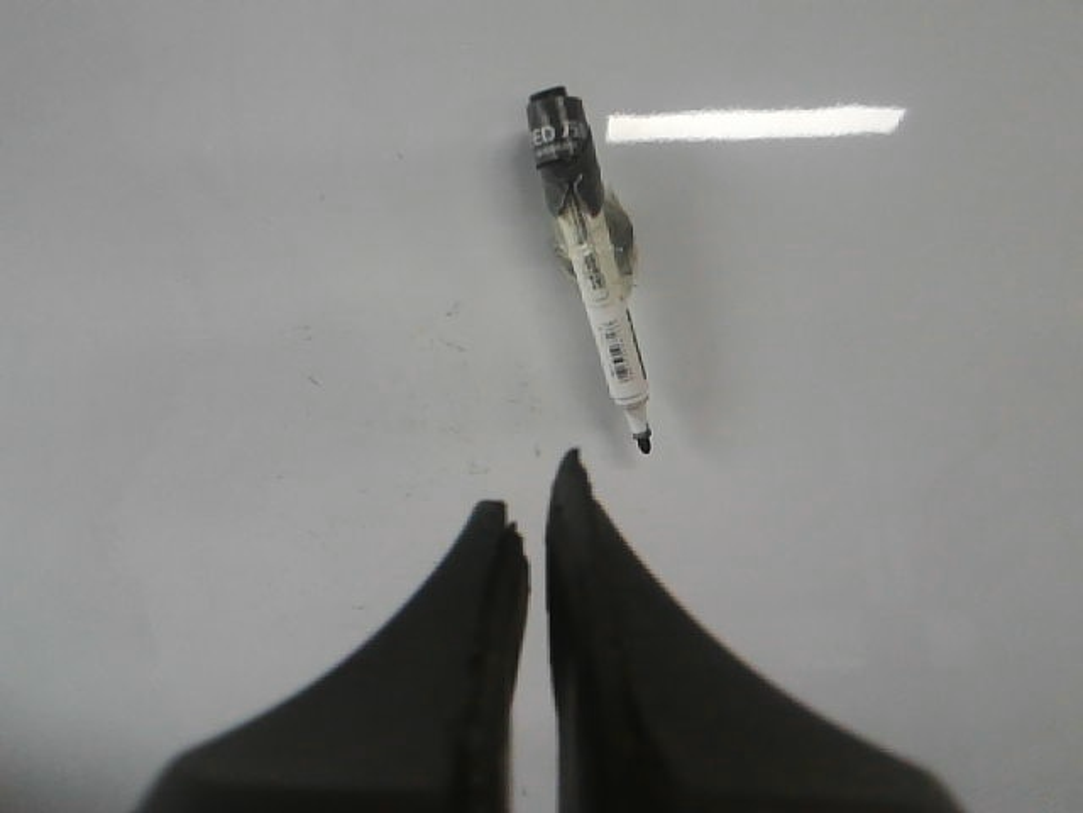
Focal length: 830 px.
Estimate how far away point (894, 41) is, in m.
0.30
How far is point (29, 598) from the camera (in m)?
0.35
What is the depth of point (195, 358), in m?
0.32
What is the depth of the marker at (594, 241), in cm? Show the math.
Real span ≈ 13.7 cm
Opposite edges: (556, 86), (646, 453)
Span in pixels = sqrt((646 - 556)^2 + (453 - 86)^2) = 378 px
Distance from the camera = focal length * real span / span in pixels = 830 * 13.7 / 378 = 30.1 cm
